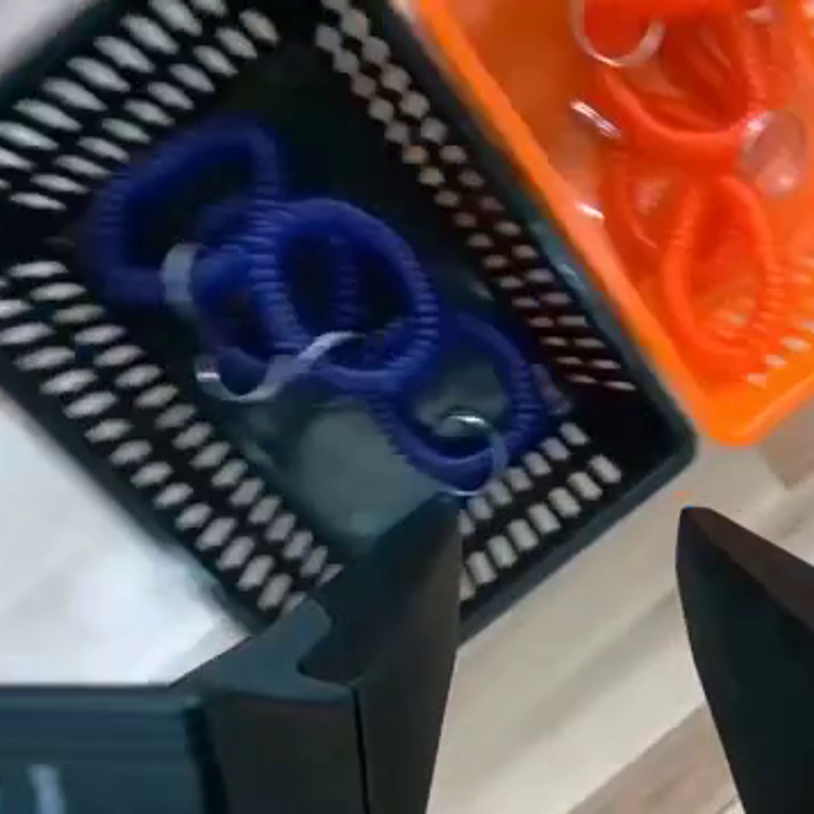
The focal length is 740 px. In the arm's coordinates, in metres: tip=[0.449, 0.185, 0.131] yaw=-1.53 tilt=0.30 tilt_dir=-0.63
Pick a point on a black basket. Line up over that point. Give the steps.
Black basket: pixel (317, 67)
Spot straight below the gripper: (485, 442)
Error right in the picture ≈ -0.044 m
Error up in the picture ≈ 0.100 m
Picture right, in the arm's axes = (cos(yaw), sin(yaw)) = (cos(-1.53), sin(-1.53)) = (0.041, -0.999)
Picture up, in the arm's axes = (-sin(yaw), cos(yaw)) = (0.999, 0.041)
Move = error right × picture right + error up × picture up = -0.044 × (0.041, -0.999) + 0.100 × (0.999, 0.041) = (0.098, 0.048) m
Target = tip + move = (0.449, 0.185) + (0.098, 0.048) = (0.547, 0.233) m
Length of the move = √(0.098² + 0.048²) = 0.109 m
Lined up to begin with (within 0.02 m)? 0.109 ≥ 0.02, so no
